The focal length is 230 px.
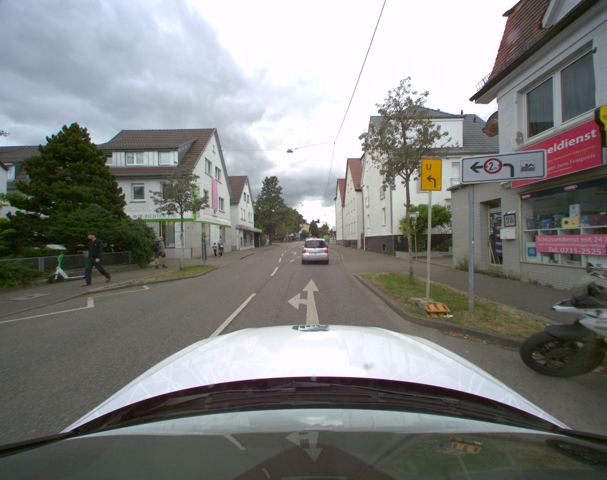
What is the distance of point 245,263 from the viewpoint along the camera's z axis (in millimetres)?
16074

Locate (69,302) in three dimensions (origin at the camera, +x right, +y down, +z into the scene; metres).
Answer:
(-6.48, 1.72, 6.18)

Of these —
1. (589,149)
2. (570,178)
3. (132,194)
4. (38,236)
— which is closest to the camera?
(589,149)

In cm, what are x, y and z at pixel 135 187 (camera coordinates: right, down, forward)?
(-1414, -415, 1860)

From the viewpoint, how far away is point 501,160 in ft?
13.5

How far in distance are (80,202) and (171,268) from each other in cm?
550

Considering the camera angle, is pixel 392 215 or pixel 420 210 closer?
pixel 420 210

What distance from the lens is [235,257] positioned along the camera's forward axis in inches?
781

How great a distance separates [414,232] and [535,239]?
26.2 ft

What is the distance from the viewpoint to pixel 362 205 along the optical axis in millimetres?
24956

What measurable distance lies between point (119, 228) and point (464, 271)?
15.8 m

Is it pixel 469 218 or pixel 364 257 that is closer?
pixel 469 218

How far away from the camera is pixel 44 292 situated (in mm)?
7031

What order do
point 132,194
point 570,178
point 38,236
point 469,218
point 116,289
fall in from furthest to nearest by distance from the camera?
point 132,194, point 38,236, point 469,218, point 116,289, point 570,178

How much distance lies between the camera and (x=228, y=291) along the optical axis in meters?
6.89

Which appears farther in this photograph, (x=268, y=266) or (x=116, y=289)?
(x=268, y=266)

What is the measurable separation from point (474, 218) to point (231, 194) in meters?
25.4

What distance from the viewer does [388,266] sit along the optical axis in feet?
37.8

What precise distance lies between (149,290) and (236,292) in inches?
127

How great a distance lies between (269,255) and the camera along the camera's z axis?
72.8 feet

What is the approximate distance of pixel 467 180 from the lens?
430 cm

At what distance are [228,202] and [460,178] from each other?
1046 inches

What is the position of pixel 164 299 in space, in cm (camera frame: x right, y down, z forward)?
(-395, 165, 626)
